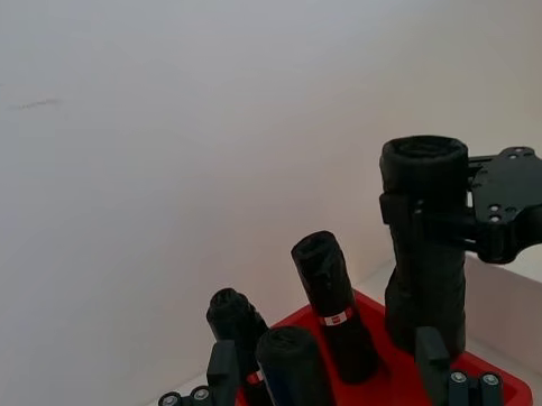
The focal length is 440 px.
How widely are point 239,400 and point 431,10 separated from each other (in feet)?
1.796

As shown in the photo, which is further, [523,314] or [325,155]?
[325,155]

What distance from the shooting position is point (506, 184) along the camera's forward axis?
22.1 cm

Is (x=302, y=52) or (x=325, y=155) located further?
(x=325, y=155)

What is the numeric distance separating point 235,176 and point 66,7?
0.764 ft

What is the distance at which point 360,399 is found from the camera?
0.420 metres

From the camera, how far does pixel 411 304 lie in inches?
10.91

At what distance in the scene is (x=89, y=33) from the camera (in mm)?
438

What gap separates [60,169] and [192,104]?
0.147m

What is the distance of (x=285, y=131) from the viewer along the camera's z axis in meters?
0.537

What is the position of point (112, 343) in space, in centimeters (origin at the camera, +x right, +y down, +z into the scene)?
(-17.0, 15.2, 49.1)

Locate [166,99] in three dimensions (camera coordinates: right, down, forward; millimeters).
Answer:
(-109, -109, 476)

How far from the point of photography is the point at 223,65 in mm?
495

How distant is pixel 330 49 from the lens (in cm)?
54.4

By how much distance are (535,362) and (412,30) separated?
0.437m

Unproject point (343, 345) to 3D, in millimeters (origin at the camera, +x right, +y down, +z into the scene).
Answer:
(69, 136, 415)

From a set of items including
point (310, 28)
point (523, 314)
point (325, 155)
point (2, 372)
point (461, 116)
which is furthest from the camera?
point (461, 116)

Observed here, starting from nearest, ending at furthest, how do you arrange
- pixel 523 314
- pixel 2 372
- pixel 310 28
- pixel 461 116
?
pixel 523 314
pixel 2 372
pixel 310 28
pixel 461 116

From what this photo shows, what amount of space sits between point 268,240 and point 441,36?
0.380 meters

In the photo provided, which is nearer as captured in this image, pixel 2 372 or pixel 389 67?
pixel 2 372

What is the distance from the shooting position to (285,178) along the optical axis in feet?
1.793

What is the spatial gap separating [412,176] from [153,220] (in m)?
0.330

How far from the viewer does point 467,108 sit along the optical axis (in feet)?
2.139
